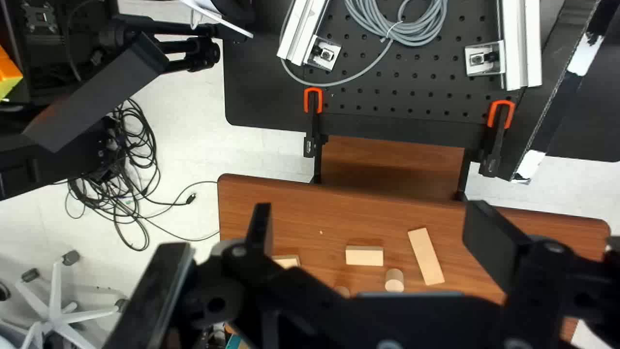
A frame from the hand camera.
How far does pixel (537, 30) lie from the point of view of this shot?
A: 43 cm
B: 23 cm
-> A
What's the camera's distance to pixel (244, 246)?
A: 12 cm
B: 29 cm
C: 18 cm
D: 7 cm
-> A
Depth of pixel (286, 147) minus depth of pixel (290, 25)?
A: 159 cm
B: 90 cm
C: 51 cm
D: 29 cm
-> B
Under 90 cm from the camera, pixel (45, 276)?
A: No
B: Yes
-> A
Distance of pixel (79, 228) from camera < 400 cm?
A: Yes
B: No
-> A
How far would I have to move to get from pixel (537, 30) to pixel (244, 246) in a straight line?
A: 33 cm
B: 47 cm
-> B
